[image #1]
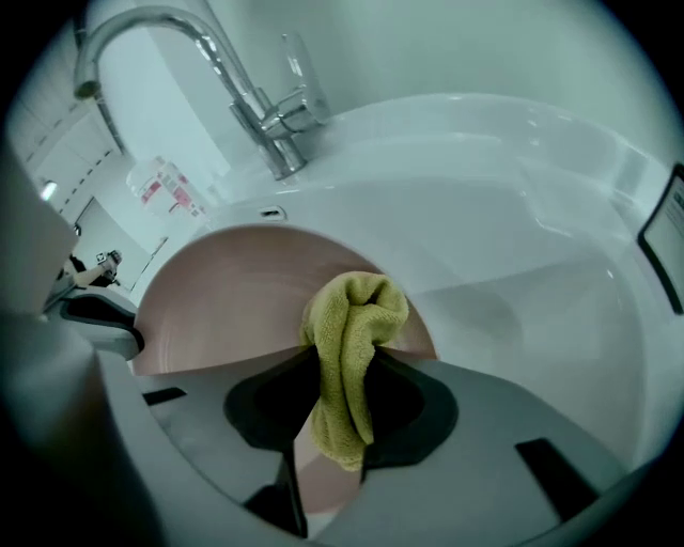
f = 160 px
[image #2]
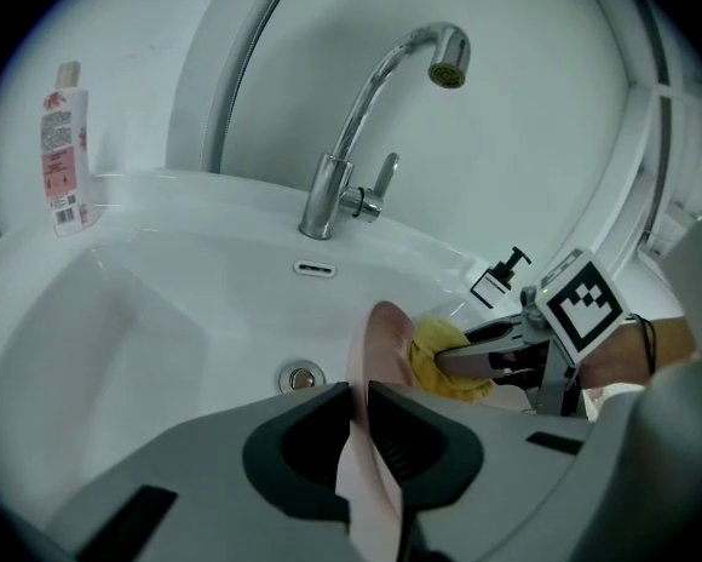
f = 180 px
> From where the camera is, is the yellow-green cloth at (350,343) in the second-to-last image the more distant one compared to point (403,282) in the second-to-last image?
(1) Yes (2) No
2
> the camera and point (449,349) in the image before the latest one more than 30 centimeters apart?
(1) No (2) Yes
1
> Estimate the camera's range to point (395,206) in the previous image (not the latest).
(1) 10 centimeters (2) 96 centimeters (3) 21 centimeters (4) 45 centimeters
1
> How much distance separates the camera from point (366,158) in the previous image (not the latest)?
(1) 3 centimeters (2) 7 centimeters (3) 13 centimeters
3
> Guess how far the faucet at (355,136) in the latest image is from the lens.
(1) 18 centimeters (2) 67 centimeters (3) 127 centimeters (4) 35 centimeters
1
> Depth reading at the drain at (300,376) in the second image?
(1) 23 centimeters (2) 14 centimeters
1
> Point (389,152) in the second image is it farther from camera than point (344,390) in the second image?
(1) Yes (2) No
1
